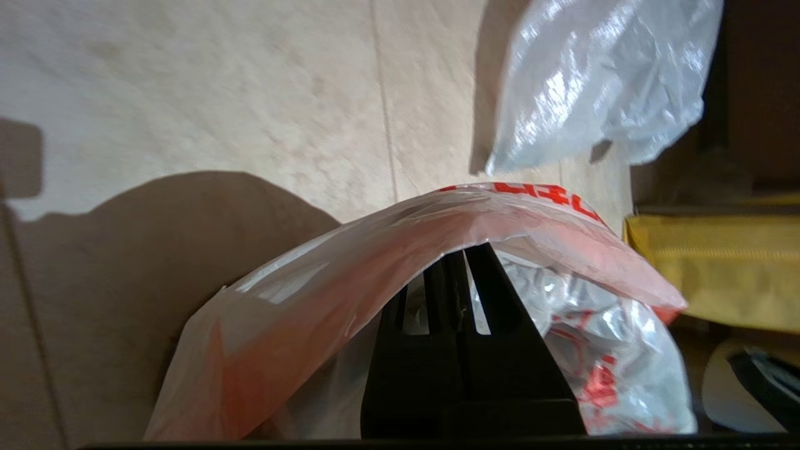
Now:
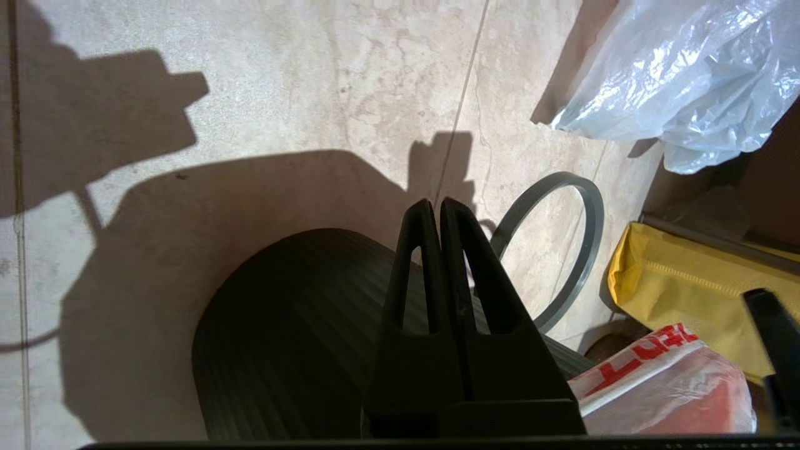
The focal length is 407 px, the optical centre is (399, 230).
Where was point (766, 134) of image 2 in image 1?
[699, 102]
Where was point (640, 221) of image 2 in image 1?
[635, 213]
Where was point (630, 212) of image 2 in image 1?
[620, 209]
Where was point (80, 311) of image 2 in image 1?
out of view
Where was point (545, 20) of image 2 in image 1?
[445, 93]
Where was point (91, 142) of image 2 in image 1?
[97, 336]
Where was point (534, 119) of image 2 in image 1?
[472, 171]
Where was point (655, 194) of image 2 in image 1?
[639, 184]
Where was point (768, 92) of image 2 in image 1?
[676, 71]
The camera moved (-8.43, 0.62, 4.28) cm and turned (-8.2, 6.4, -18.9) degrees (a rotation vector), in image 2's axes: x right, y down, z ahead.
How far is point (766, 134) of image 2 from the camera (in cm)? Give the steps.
In image 1: (699, 102)
Lens distortion: small
With the camera's turn undone = (699, 102) rotated by (8.2, -6.4, 18.9) degrees = (676, 144)
Disparity in x = 676 - 766 = -90 px
Pixels from centre = 676 - 399 = 277 px
Depth = (focal length * move right - pixels from centre * move ahead) / disparity = (407 * (-8.43) - 277 * 4.28) / (-90) = (-3431.01 - 1185.56) / (-90) = -4616.57 / (-90) = 51.3 cm
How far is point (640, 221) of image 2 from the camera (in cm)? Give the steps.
In image 1: (635, 213)
Lens distortion: small
With the camera's turn undone = (635, 213) rotated by (8.2, -6.4, 18.9) degrees = (581, 224)
Disparity in x = 581 - 640 = -59 px
Pixels from centre = 581 - 399 = 182 px
Depth = (focal length * move right - pixels from centre * move ahead) / disparity = (407 * (-8.43) - 182 * 4.28) / (-59) = (-3431.01 - 778.96) / (-59) = -4209.97 / (-59) = 71.4 cm
